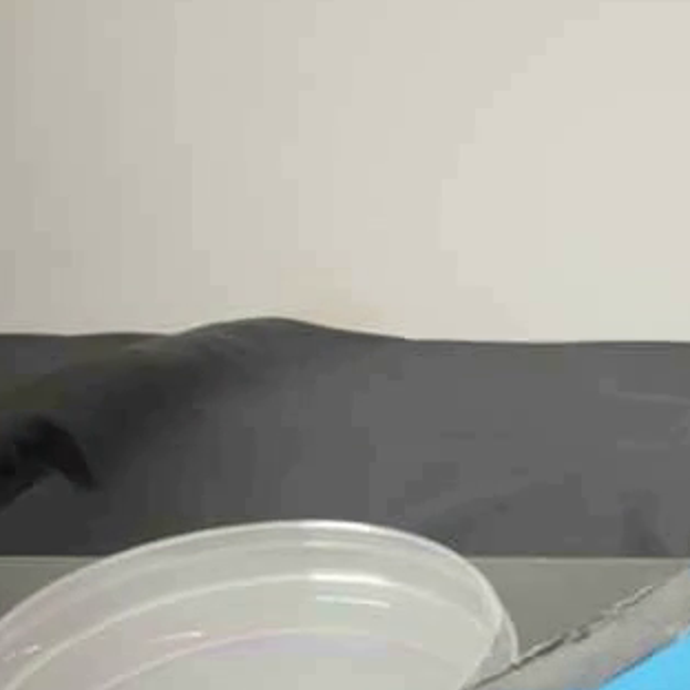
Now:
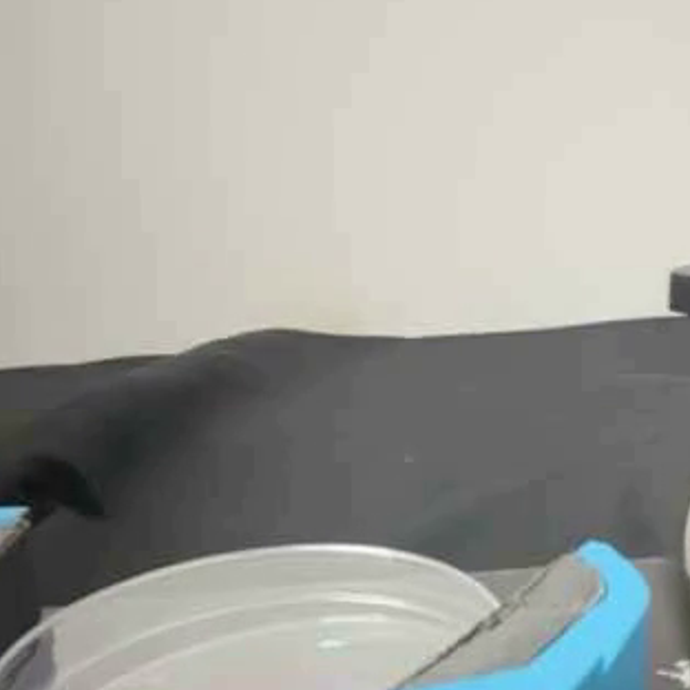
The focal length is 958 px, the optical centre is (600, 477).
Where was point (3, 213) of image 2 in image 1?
[14, 176]
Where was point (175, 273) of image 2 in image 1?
[183, 252]
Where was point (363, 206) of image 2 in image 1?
[380, 203]
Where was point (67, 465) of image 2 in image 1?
[65, 430]
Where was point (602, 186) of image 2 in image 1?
[620, 205]
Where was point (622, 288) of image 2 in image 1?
[631, 308]
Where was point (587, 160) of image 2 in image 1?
[608, 178]
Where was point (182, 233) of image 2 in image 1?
[194, 213]
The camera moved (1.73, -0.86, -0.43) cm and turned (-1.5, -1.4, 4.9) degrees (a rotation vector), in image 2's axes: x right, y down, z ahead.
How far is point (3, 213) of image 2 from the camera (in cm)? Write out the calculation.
Match in image 1: (14, 176)
Lens distortion: too large to triangulate
Depth ≈ 96.2 cm
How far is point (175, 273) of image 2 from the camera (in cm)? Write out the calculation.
Match in image 1: (183, 252)
Lens distortion: small
Without the rotation = (183, 252) rotated by (1.5, 1.4, -4.9) degrees = (190, 263)
Shift in x = 190 - 175 = 15 px
Pixels from centre = 190 - 600 = -410 px
Depth = (focal length · move right - pixels from centre · move ahead) / shift = (958 · 1.73 - (-410) · (-0.43)) / 15 = (1657.34 - 176.3) / 15 = 1481.04 / 15 = 98.7 cm
